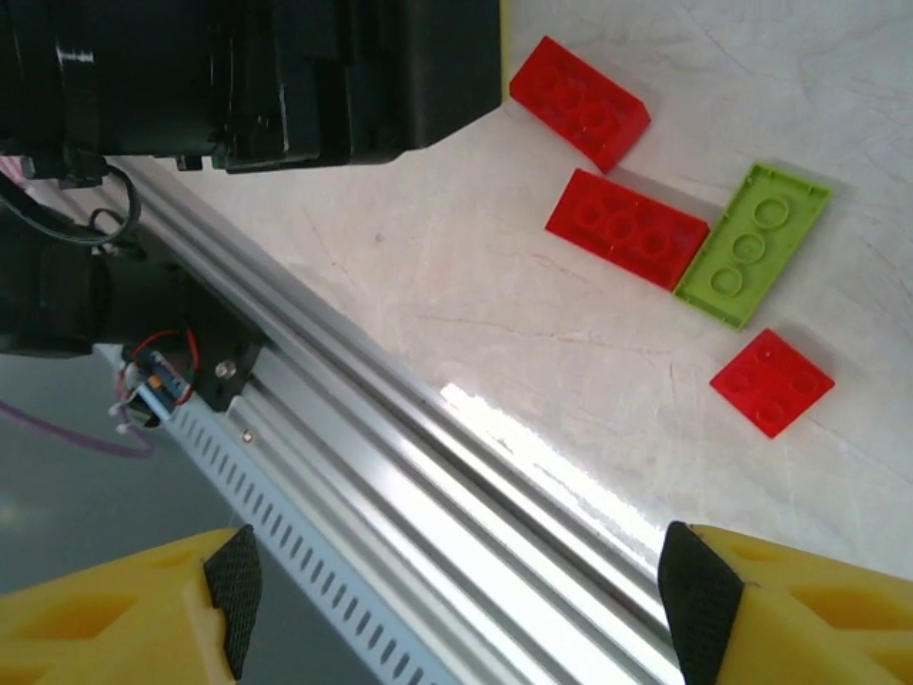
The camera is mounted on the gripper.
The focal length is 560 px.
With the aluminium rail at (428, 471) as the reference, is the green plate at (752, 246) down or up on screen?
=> up
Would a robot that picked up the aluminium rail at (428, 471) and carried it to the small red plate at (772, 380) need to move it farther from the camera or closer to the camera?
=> closer
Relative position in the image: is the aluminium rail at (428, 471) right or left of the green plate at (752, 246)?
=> left
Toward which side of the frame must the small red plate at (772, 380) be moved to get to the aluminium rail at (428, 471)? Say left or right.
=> left
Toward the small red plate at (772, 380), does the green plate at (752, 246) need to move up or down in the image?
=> down
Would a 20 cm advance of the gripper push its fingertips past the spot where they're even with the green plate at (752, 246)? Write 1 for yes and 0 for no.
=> 1
